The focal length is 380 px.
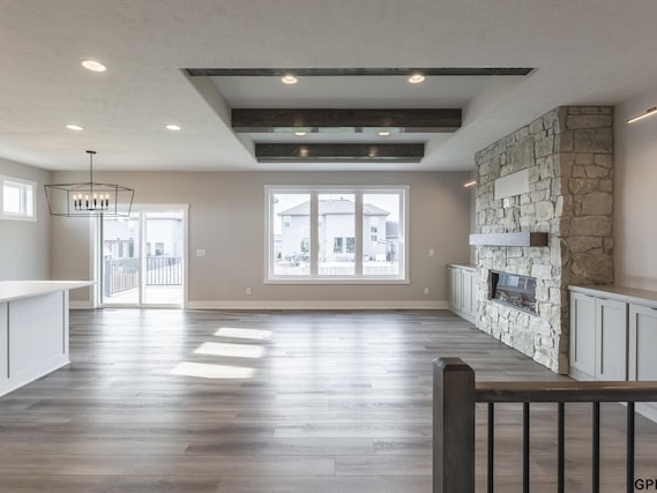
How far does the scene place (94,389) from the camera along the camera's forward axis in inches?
138

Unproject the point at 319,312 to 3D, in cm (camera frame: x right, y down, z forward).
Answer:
(-17, 123, 717)

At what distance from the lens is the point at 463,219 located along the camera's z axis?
7.55 meters

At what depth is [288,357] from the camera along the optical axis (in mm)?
4441

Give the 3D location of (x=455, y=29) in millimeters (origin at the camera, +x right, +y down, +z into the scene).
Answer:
(811, -1387, 2458)

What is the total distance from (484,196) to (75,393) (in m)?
5.56

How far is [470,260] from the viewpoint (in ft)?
24.6

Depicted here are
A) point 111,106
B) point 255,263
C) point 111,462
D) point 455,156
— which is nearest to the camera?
point 111,462

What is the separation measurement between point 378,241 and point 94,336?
198 inches

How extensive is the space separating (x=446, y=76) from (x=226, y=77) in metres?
2.15

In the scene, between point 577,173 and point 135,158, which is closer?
point 577,173

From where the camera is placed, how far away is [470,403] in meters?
1.14

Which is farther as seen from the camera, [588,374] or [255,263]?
[255,263]

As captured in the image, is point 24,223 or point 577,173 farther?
point 24,223

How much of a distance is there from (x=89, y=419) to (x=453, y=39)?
3816 millimetres

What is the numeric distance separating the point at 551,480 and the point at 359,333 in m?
3.47

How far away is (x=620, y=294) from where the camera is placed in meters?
3.19

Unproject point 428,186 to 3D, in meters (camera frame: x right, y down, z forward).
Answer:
(1.97, -1.18, 7.56)

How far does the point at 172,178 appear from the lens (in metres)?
7.53

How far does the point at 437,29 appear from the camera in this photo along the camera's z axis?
2.45 m

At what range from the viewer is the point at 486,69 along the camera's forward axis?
10.9ft

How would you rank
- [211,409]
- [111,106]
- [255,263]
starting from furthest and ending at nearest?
[255,263]
[111,106]
[211,409]

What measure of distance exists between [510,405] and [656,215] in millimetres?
2141
